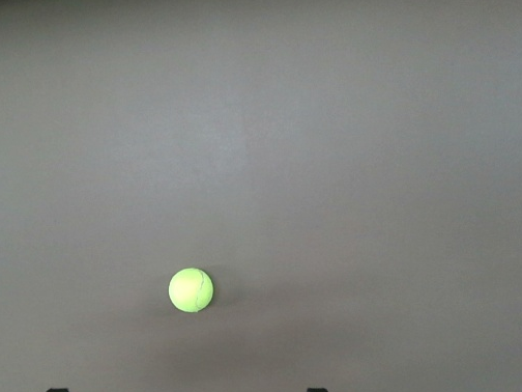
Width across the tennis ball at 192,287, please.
roughly 64 mm
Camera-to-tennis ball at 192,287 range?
The depth is 581 mm.
